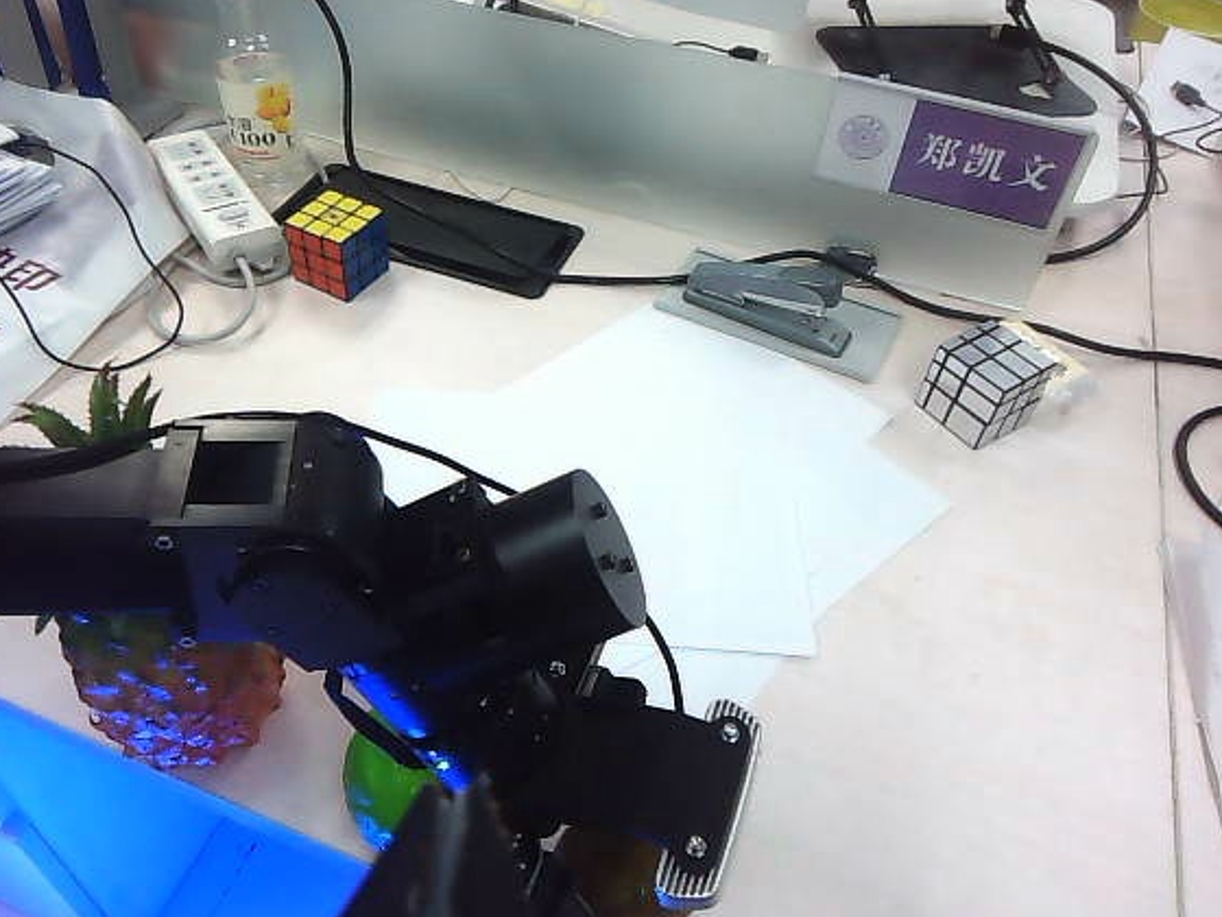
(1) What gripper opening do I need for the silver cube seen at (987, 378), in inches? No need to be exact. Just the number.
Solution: 3
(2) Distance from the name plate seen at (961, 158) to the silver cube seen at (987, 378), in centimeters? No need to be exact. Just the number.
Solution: 18
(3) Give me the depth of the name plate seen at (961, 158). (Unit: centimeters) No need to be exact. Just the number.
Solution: 75
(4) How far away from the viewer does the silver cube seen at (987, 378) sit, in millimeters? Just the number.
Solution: 684
